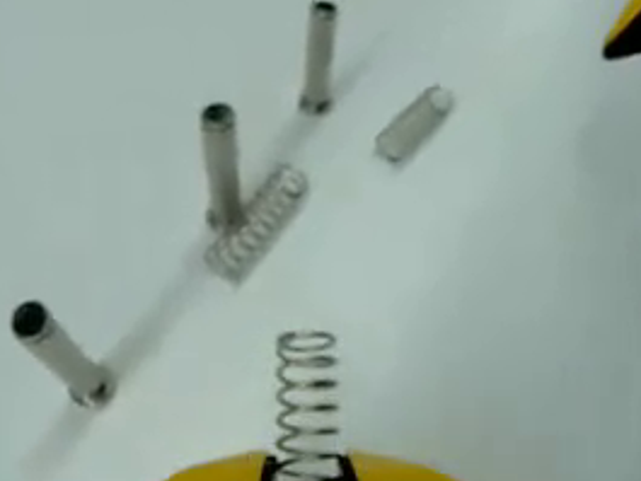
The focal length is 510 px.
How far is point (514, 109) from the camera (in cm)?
26.4
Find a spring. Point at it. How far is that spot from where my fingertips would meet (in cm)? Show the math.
Where the fingertips would meet: at (309, 455), depth ≈ 11.6 cm
Spring: at (240, 250), depth ≈ 19.9 cm
Ahead = object depth - fingertip depth = 19.9 - 11.6 = 8.3 cm
Right of the fingertips ≈ -2.5 cm
Down from the fingertips ≈ -4.5 cm
Distance = sqrt(ahead^2 + right^2 + down^2) = sqrt(8.3^2 + (-2.5)^2 + (-4.5)^2) = 9.8 cm
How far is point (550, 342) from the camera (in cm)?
18.2
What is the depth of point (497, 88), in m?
0.27
